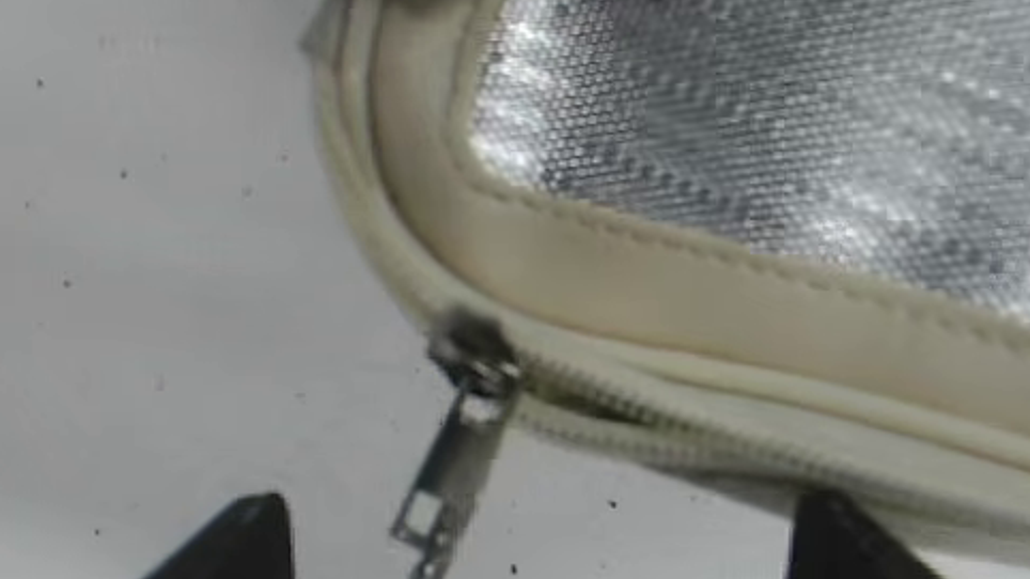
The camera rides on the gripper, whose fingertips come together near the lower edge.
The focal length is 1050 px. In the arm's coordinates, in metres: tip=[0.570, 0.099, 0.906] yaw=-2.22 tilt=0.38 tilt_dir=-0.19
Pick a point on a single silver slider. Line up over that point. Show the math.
Single silver slider: at (473, 345)
Spot straight below the gripper: (621, 404)
Gap right in the picture ≈ -0.006 m
Gap up in the picture ≈ 0.026 m
Picture right, in the arm's axes = (cos(yaw), sin(yaw)) = (cos(-2.22), sin(-2.22)) = (-0.605, -0.797)
Picture up, in the arm's axes = (-sin(yaw), cos(yaw)) = (0.797, -0.605)
Move = gap right × picture right + gap up × picture up = -0.006 × (-0.605, -0.797) + 0.026 × (0.797, -0.605) = (0.024, -0.011) m
New position = tip + move = (0.570, 0.099) + (0.024, -0.011) = (0.594, 0.088) m
Distance to move = √(0.024² + (-0.011)²) = 0.026 m
Lined up already (within 0.02 m)? 0.026 ≥ 0.02, so no
